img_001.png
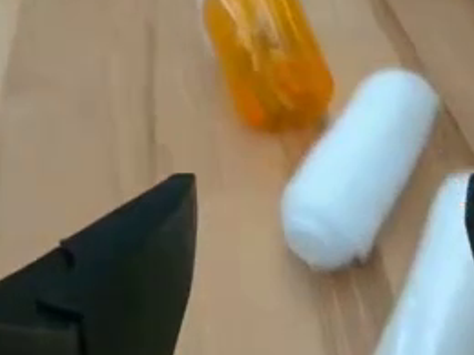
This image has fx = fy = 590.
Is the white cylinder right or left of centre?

right

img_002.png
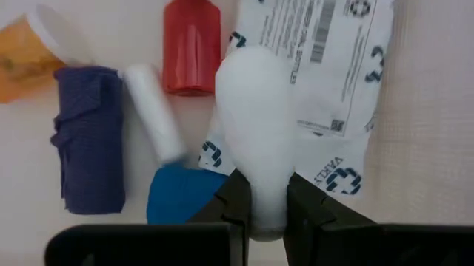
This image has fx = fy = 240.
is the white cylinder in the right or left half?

left

